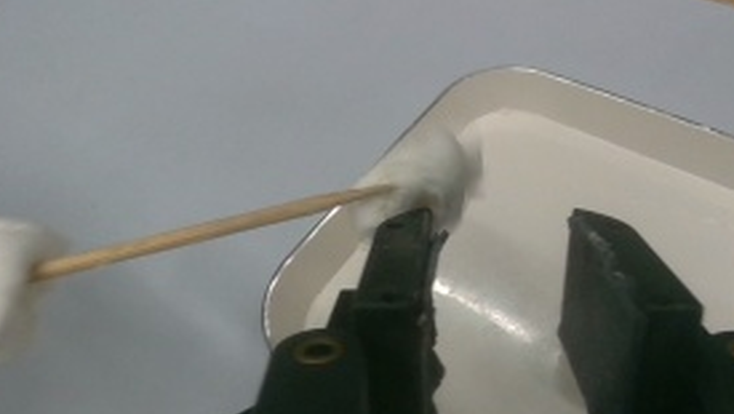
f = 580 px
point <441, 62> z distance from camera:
27.4cm
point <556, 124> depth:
23.0cm
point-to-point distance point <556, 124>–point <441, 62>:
6.9cm
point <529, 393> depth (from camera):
16.8cm
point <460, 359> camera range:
18.0cm
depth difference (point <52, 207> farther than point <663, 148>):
6.1cm
